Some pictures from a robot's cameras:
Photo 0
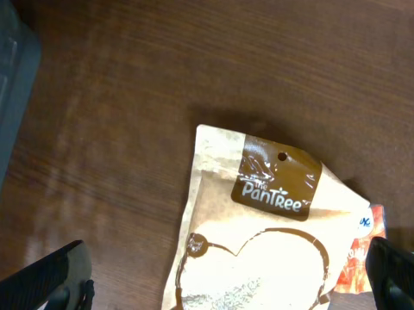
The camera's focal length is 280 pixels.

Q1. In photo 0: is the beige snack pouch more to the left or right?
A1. right

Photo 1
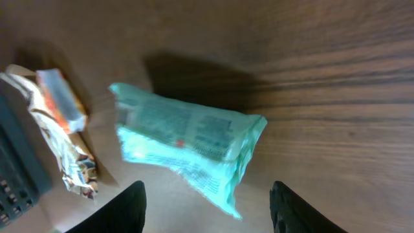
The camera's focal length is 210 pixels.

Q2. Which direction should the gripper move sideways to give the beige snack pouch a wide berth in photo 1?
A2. right

